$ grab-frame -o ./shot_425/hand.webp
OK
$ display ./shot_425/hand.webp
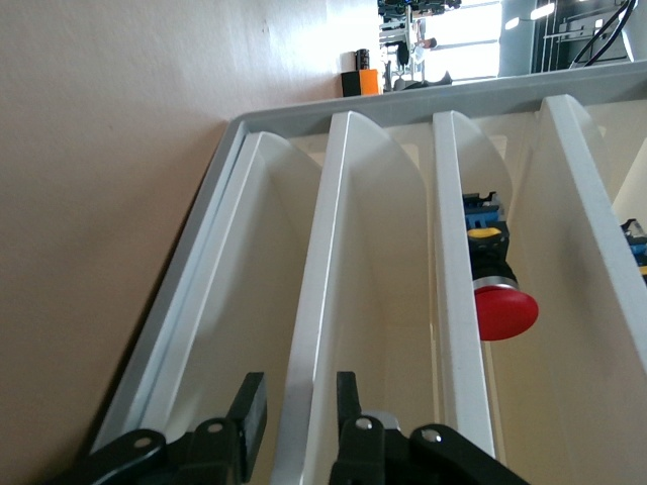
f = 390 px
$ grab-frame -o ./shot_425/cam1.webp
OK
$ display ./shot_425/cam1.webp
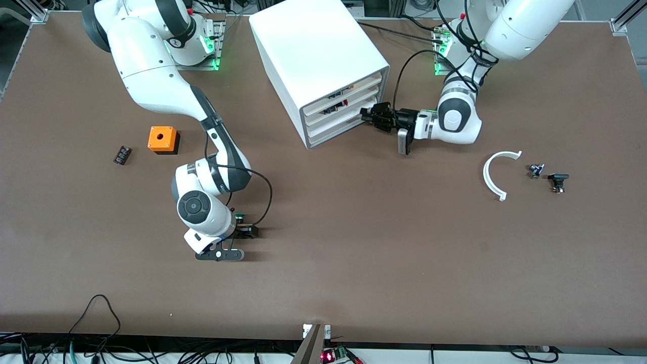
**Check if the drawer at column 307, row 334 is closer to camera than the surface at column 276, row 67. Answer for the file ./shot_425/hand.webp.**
yes

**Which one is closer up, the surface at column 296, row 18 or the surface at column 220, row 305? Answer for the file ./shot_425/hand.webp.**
surface at column 220, row 305

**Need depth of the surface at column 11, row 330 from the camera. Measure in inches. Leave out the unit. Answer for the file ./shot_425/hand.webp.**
5.2

